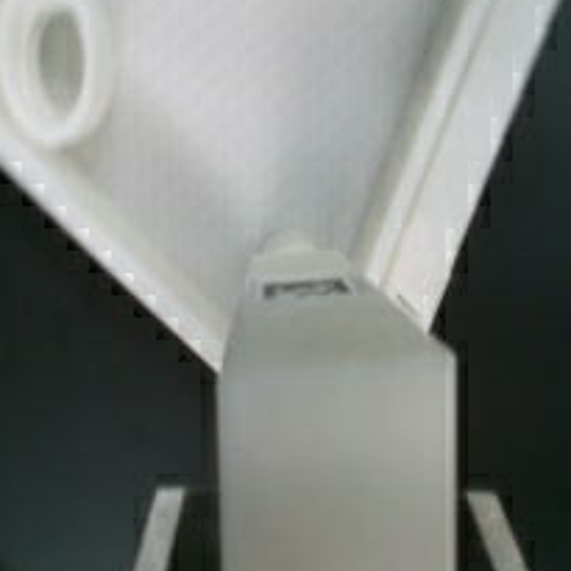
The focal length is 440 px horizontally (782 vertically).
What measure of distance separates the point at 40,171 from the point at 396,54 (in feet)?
0.464

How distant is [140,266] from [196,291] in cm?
3.0

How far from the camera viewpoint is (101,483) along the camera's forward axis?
200mm

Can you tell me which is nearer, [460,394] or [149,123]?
[149,123]

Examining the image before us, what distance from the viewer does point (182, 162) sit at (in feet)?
0.611

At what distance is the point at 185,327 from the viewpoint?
167 mm

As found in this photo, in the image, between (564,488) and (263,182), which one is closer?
(263,182)

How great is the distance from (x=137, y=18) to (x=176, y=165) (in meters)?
0.035

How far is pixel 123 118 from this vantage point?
0.182 metres

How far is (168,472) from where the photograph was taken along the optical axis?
0.202 m

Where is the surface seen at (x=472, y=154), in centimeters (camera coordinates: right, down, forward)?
(7.2, -2.8, 16.9)

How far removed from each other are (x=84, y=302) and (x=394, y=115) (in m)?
0.141

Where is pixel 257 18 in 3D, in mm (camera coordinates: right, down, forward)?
(-11, -62, 182)

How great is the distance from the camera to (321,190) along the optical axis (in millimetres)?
193

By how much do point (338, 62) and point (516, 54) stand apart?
68 mm

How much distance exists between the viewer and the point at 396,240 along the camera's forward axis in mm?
171

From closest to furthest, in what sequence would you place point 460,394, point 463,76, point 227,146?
point 463,76 < point 227,146 < point 460,394

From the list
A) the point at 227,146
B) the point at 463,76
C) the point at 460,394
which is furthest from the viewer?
the point at 460,394

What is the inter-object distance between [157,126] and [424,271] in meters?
0.114

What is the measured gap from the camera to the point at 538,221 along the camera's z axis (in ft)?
0.670

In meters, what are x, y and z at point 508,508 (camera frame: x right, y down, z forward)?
(0.113, 0.063, 0.221)

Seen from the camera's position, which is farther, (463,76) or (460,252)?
(460,252)

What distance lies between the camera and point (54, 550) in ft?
0.661
